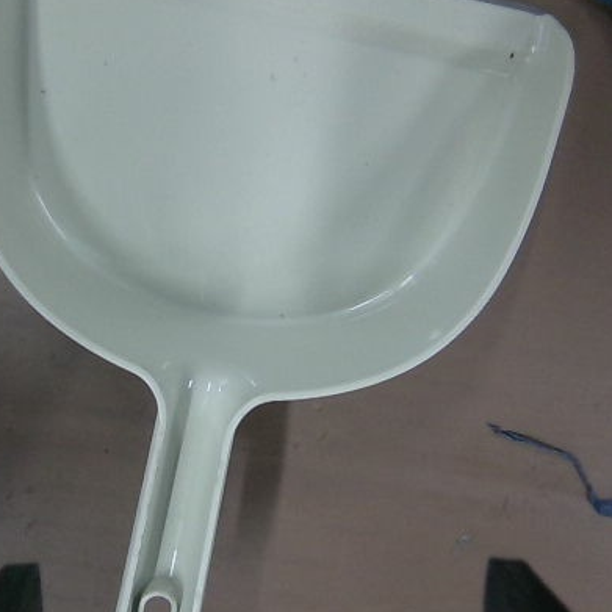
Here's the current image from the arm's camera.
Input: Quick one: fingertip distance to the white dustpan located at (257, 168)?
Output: ~19.8 cm
